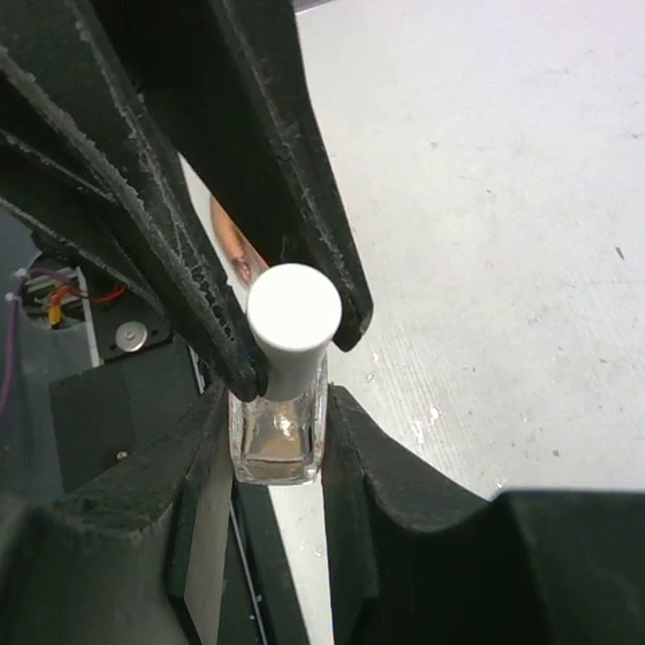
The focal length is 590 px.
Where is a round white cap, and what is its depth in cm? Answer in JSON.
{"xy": [294, 298], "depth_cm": 9.3}
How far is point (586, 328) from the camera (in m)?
0.479
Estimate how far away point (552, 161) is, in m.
0.540
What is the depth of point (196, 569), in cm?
8.1
